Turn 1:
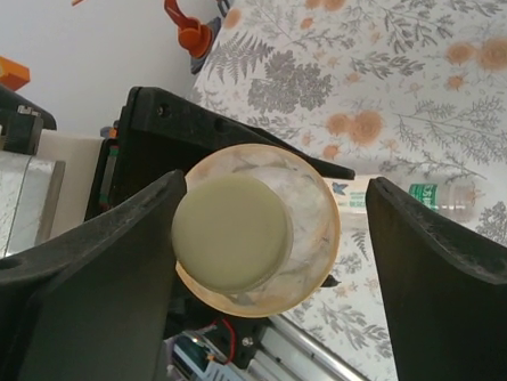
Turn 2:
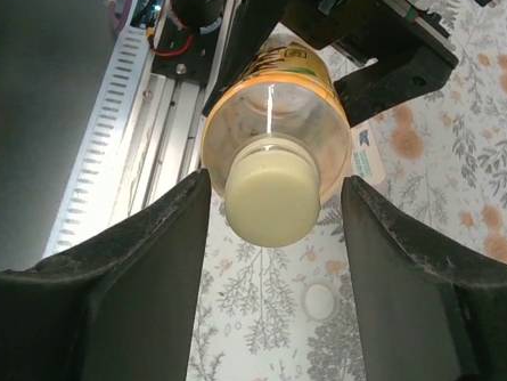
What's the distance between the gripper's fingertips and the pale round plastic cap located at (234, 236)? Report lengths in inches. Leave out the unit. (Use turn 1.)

1.5

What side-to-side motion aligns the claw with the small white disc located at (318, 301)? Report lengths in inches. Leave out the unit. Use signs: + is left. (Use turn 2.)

-1.7

